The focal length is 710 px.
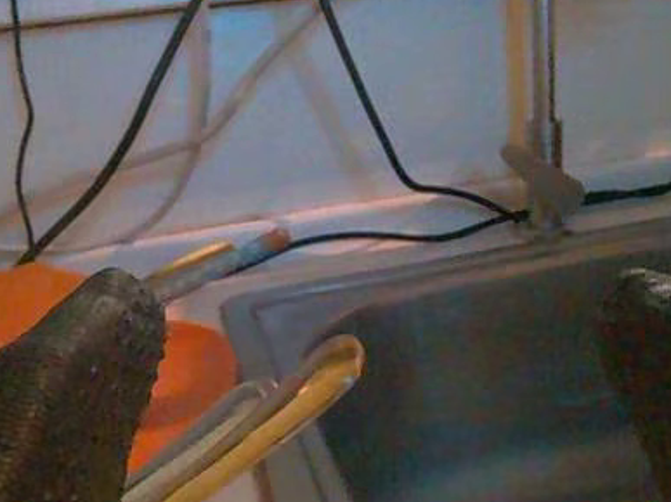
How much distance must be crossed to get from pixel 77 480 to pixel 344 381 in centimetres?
6.5

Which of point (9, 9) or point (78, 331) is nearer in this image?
point (78, 331)

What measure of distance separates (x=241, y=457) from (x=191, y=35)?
39.9cm

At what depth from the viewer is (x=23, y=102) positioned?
46.4cm

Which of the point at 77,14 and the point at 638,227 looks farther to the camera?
the point at 638,227

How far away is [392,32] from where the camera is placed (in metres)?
0.527

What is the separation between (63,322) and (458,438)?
46.1 cm

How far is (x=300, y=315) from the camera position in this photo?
453 millimetres

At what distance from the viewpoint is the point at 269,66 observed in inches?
20.32

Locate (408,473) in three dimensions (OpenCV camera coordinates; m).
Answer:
(0.050, 0.156, 0.493)

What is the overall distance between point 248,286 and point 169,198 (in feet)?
0.298

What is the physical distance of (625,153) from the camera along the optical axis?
612mm

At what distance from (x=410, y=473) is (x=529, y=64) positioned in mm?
328

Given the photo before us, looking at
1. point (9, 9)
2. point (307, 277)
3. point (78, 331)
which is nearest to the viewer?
point (78, 331)

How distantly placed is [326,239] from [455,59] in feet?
0.561

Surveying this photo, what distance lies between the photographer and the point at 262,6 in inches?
19.77

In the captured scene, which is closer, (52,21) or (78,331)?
(78,331)

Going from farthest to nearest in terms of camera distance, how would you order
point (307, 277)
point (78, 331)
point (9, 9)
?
point (307, 277) > point (9, 9) > point (78, 331)

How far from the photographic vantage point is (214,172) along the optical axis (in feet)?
1.735

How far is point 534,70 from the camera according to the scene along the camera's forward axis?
1.696 ft

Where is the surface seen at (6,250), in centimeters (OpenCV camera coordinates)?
(-23.2, 0.0, 48.6)

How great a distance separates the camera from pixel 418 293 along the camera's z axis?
48.4cm

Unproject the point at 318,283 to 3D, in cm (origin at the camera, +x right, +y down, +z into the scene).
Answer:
(-1.3, 2.3, 49.4)
